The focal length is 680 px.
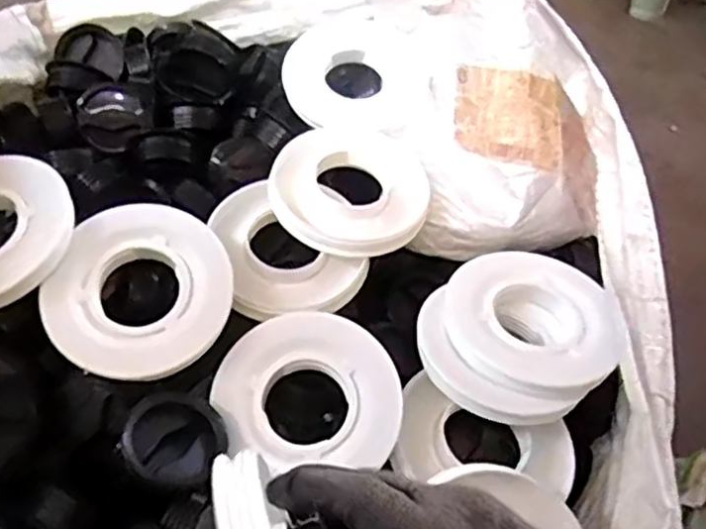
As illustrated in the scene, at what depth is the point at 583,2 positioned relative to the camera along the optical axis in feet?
7.239

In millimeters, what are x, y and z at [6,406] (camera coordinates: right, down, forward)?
(-236, 97, 458)

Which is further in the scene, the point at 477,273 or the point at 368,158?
the point at 368,158

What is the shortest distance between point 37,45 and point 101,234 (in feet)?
1.040

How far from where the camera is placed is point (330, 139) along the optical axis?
59.9 cm

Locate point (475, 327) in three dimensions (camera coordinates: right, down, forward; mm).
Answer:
(89, 46, 499)

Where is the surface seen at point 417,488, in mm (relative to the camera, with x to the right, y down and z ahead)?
(28, 99, 302)

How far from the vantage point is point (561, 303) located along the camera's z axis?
21.01 inches

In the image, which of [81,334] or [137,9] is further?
[137,9]

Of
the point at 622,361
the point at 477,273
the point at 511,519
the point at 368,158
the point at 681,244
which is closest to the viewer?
the point at 511,519

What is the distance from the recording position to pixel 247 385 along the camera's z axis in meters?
0.473

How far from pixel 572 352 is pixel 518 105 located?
0.201m

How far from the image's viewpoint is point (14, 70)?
58.1 cm

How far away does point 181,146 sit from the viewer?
57.3cm

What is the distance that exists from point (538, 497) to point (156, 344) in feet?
0.891

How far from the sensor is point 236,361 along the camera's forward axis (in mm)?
479

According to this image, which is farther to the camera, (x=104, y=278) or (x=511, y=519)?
(x=104, y=278)

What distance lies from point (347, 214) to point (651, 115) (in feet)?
4.931

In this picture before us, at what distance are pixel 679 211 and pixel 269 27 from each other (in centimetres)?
102.3

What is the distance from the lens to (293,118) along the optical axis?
625 mm

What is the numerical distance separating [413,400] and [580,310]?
0.481ft

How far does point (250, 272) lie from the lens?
0.525 m

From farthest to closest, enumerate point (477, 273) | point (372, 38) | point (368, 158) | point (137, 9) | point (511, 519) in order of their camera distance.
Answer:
point (137, 9)
point (372, 38)
point (368, 158)
point (477, 273)
point (511, 519)
